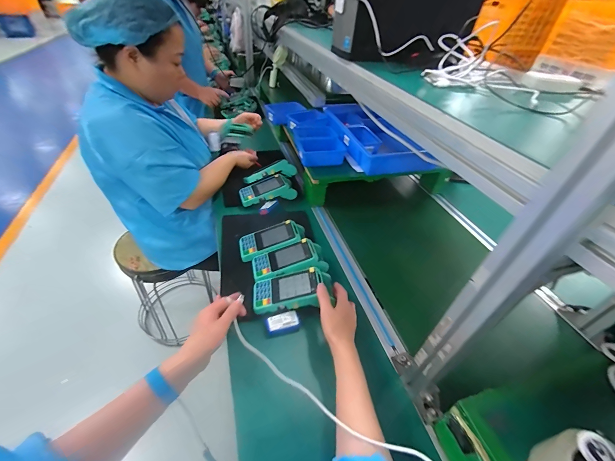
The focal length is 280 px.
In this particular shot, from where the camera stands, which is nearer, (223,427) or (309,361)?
(309,361)

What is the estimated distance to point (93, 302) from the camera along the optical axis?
1.477 meters

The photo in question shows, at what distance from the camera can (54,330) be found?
4.577 feet

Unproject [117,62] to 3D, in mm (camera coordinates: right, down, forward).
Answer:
(-445, -393, 649)

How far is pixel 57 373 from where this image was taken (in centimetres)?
137.3

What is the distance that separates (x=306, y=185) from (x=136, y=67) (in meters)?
0.521

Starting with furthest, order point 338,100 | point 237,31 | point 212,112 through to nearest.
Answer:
point 237,31 > point 212,112 > point 338,100

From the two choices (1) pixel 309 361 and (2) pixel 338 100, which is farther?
(2) pixel 338 100

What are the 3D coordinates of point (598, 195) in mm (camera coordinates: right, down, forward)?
(216, -26, 206)

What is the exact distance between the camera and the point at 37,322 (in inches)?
54.04

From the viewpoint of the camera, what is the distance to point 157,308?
134.5 cm

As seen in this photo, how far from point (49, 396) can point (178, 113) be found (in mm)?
1533

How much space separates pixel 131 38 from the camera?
23.83 inches

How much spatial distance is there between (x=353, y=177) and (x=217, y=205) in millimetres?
434

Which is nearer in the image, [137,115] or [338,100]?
[137,115]

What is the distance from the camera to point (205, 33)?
2273 mm

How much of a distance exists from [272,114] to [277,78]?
440 millimetres

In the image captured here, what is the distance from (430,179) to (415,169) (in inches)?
6.01

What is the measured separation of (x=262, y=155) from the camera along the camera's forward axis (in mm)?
1117

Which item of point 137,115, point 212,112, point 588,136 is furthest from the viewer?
point 212,112

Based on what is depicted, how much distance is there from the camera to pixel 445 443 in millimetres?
427

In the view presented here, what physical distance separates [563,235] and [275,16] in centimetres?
116.1

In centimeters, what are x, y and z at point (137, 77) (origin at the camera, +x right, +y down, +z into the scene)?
(-43.7, -39.5, 71.4)
